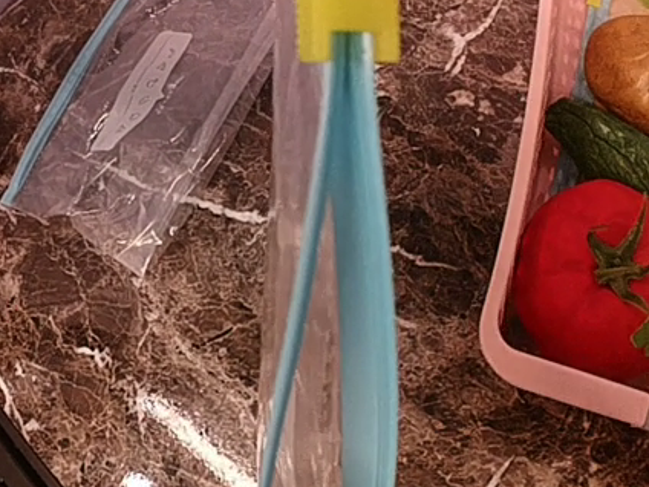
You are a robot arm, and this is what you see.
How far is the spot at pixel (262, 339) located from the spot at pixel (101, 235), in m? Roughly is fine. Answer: 0.13
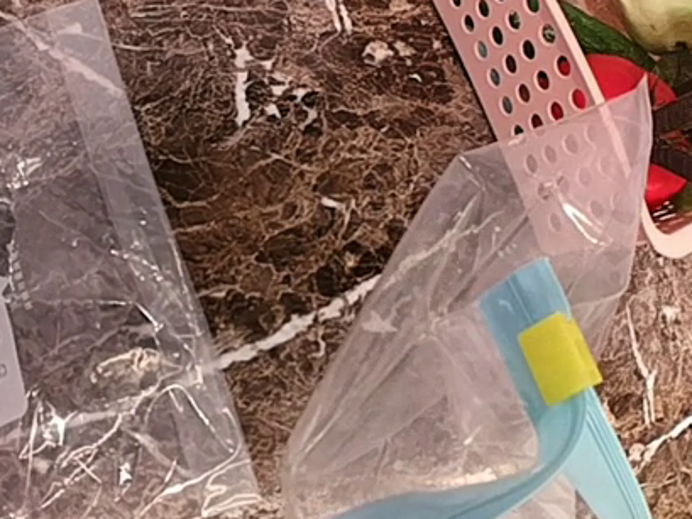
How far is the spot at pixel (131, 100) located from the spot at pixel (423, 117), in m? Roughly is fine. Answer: 0.14
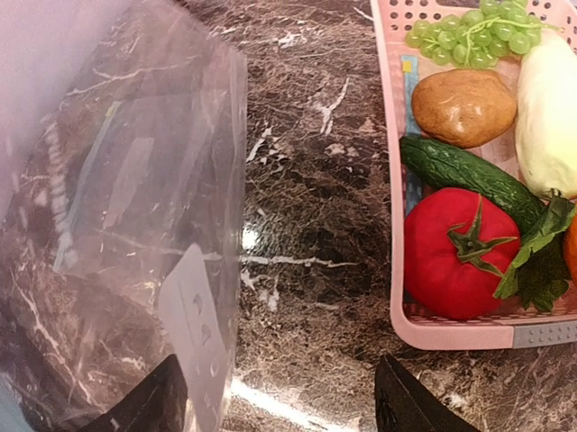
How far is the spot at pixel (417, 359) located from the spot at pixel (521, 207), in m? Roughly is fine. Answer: 0.13
